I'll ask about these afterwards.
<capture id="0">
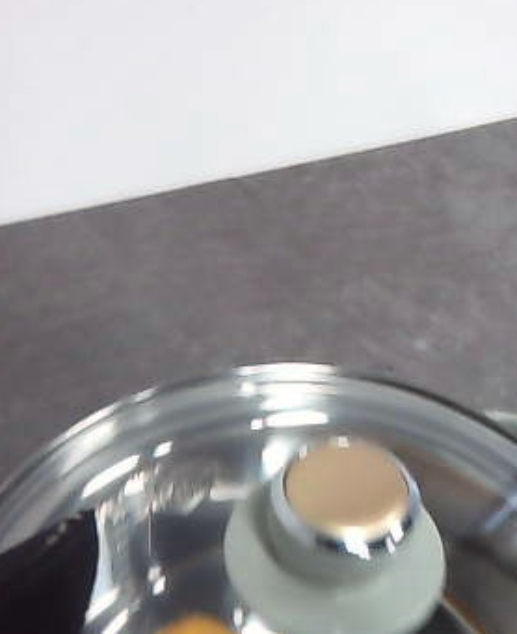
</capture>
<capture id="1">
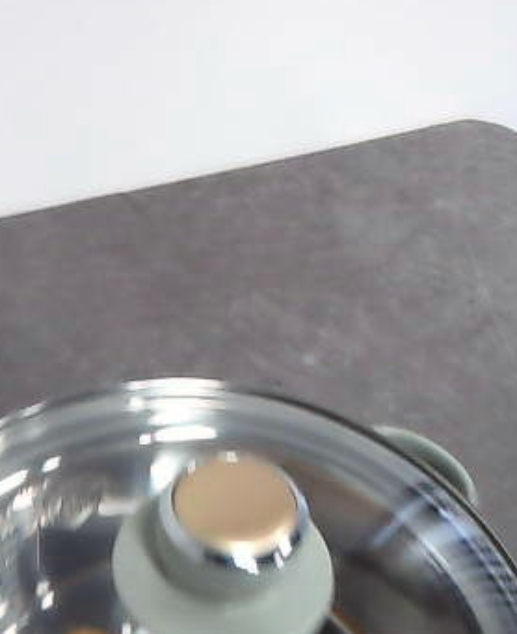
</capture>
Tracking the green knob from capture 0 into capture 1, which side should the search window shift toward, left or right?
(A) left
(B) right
(A) left

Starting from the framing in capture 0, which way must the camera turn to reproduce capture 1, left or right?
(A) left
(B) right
(B) right

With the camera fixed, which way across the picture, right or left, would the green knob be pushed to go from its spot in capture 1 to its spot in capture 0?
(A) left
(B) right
(B) right

